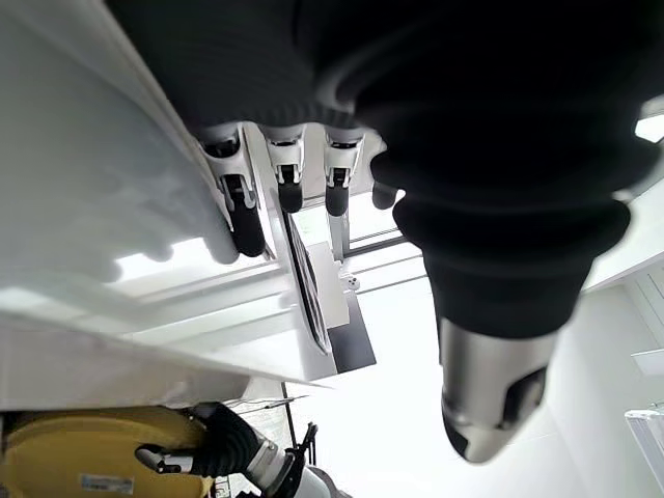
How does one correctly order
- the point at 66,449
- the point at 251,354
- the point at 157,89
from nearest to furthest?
1. the point at 157,89
2. the point at 251,354
3. the point at 66,449

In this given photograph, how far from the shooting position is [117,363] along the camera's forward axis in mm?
106

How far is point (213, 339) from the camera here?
13.5 cm

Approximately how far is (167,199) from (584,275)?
11.1 centimetres

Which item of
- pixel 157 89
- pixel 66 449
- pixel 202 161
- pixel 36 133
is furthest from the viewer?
pixel 66 449

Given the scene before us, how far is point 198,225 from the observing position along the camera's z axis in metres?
0.121

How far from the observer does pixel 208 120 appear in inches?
3.40

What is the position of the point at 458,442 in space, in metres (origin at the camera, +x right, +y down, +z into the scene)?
(0.036, 0.051, 0.096)

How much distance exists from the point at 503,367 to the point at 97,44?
0.379ft

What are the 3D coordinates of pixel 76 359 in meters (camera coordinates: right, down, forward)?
(-0.076, 0.027, 0.095)

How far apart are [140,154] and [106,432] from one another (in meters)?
0.316

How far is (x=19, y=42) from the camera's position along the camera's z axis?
58 millimetres

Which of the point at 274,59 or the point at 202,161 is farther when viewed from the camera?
the point at 202,161

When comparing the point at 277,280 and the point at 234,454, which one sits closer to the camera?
the point at 277,280

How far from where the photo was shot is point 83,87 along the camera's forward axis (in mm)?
71

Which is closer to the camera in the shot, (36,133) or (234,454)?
(36,133)

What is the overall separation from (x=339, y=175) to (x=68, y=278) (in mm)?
113

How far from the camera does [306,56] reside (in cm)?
6.0

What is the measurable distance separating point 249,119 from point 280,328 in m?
0.170

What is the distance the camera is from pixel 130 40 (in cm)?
6.3

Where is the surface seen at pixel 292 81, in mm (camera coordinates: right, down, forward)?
(-10, -40, 69)

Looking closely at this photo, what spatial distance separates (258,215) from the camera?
0.523 ft

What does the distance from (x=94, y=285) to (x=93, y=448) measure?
31.6cm
